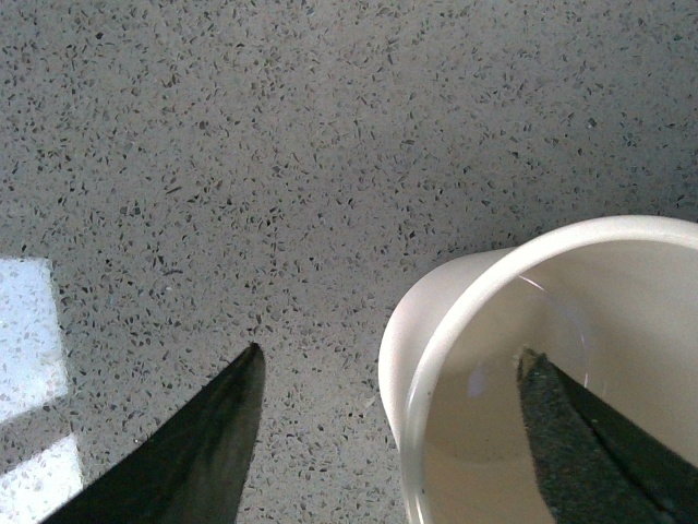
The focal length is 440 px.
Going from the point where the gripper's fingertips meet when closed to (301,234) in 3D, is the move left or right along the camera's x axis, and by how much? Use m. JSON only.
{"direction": "left", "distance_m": 0.026}

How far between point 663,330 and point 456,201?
0.253ft

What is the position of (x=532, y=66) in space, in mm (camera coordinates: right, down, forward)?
(72, -79, 168)

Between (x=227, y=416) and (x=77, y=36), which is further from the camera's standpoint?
(x=77, y=36)

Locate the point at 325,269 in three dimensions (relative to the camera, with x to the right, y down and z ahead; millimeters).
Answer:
(-8, 0, 161)

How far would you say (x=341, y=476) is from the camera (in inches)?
6.30

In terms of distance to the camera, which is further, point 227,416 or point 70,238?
point 70,238

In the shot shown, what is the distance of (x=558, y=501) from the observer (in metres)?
0.083

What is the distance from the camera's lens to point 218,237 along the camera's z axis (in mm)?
160

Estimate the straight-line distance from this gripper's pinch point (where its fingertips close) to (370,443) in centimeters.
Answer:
7.3

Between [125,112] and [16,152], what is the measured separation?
1.66 inches

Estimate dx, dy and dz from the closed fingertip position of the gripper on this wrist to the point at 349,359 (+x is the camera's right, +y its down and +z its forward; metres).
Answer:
(-0.008, 0.012, 0.059)

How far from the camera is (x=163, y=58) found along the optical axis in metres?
0.163

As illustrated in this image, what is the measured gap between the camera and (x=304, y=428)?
16.0 centimetres

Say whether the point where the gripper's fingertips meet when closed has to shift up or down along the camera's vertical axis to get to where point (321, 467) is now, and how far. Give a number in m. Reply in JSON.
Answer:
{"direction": "down", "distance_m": 0.052}

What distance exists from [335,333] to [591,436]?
9.9cm

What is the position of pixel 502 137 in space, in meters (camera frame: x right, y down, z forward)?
(0.059, -0.050, 0.166)

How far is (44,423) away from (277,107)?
0.467 ft

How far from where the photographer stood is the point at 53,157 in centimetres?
15.9

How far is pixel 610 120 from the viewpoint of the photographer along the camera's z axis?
16.9cm

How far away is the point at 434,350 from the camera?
78mm

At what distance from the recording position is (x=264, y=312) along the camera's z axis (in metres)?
0.160

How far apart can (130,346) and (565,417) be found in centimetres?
14.2

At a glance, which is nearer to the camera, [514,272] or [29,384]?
[514,272]

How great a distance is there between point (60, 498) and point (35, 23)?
176 millimetres
